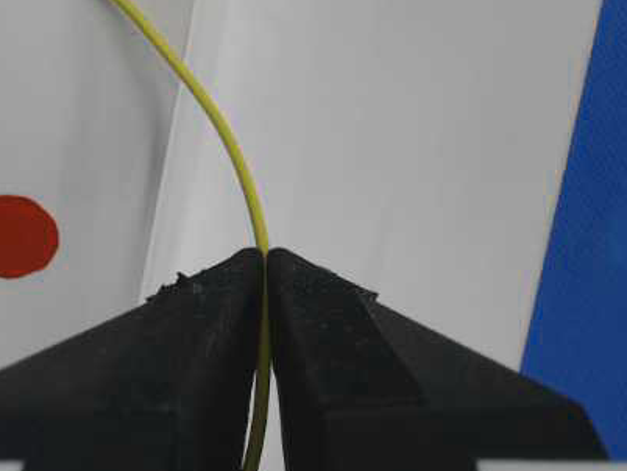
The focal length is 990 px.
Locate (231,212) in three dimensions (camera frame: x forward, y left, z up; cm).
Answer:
(21.8, 1.8, 0.5)

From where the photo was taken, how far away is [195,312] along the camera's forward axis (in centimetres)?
11.3

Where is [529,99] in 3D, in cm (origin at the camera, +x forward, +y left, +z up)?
(22.3, -4.8, 3.0)

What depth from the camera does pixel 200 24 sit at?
20.9 centimetres

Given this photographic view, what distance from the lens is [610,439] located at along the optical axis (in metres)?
0.238

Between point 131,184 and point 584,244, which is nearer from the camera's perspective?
point 131,184

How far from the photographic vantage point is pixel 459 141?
223mm

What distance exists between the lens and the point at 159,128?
0.624ft

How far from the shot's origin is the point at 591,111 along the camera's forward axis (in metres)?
0.227

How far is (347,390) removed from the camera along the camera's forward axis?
87 millimetres

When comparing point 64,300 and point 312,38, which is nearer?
point 64,300

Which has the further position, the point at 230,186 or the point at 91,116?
the point at 230,186

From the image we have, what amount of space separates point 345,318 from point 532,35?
0.127 metres

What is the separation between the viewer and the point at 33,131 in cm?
18.6

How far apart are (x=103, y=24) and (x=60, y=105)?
1.7 cm

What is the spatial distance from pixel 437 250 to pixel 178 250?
5.8cm

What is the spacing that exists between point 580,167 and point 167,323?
0.146 metres

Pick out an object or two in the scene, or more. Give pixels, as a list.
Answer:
- solder [198,99]
